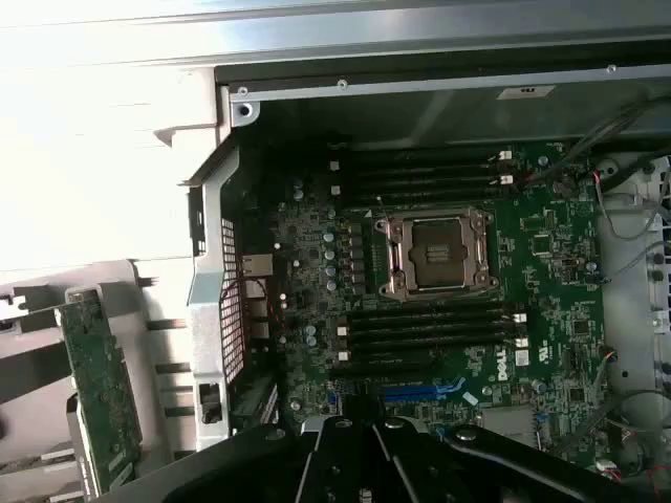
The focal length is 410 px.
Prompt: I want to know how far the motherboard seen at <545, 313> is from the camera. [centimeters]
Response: 35.6 centimeters.

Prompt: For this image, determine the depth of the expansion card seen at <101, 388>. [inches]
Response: 12.3 inches.

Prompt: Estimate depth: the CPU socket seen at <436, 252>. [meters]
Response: 0.354 meters.

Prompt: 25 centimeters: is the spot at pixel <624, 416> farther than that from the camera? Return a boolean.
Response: True

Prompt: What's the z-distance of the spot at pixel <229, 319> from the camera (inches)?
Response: 11.0 inches.

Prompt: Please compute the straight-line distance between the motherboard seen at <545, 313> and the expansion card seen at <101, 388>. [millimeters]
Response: 368 millimeters.

